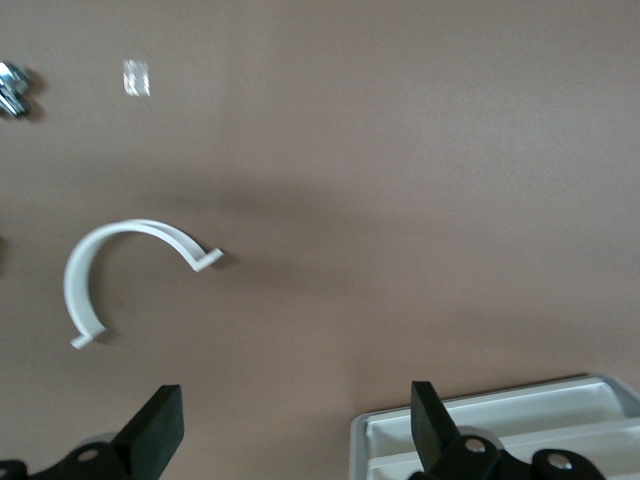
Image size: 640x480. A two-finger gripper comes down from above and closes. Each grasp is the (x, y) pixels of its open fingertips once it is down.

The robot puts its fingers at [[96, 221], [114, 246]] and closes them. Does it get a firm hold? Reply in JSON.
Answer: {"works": true}

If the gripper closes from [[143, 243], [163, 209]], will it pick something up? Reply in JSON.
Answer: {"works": true}

